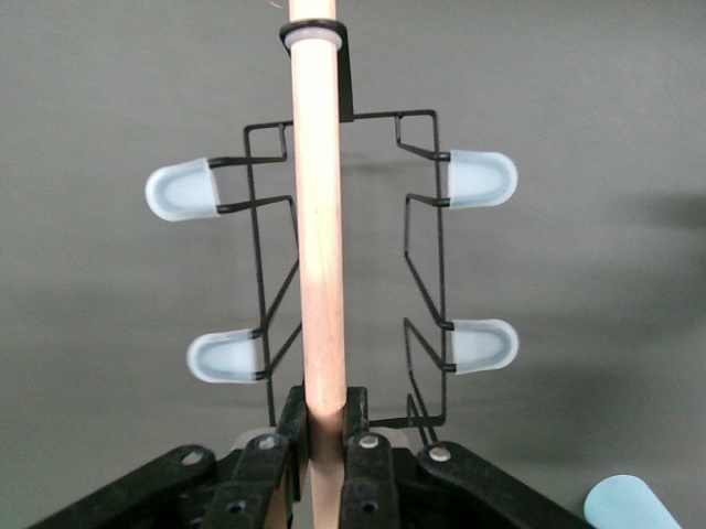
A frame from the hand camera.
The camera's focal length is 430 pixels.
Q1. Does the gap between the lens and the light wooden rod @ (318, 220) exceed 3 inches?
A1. yes

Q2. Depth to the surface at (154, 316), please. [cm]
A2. 40.8 centimeters

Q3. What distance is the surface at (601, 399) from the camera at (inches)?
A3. 17.4 inches

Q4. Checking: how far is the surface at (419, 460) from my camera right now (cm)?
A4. 11.0 centimeters

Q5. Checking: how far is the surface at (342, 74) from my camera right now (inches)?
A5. 6.3 inches

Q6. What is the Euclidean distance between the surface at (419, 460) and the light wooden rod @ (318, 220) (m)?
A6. 0.073 meters

